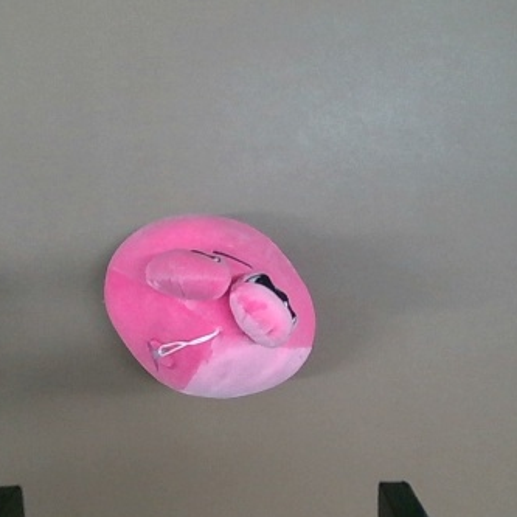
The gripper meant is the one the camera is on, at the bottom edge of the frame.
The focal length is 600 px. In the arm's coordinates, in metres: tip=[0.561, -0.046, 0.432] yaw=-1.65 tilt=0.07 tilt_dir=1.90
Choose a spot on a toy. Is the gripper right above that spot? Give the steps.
Toy: pixel (208, 303)
Spot straight below the gripper: (244, 310)
Gap right in the image ≈ -0.026 m
Gap up in the image ≈ 0.001 m
Image right, in the arm's axes = (cos(yaw), sin(yaw)) = (cos(-1.65), sin(-1.65)) = (-0.079, -0.997)
Image up, in the arm's axes = (-sin(yaw), cos(yaw)) = (0.997, -0.079)
Move = gap right × image right + gap up × image up = -0.026 × (-0.079, -0.997) + 0.001 × (0.997, -0.079) = (0.003, 0.026) m
New position = tip + move = (0.561, -0.046) + (0.003, 0.026) = (0.564, -0.020) m
Length of the move = √(0.003² + 0.026²) = 0.026 m
Lined up (within 0.02 m)? 0.026 ≥ 0.02, so no
